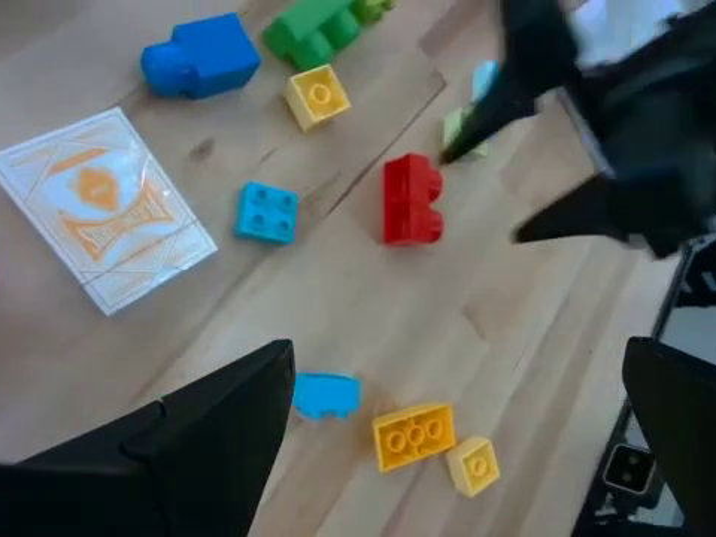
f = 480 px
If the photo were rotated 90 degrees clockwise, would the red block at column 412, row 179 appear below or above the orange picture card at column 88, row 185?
below

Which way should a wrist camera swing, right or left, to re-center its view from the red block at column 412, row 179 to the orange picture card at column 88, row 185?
left

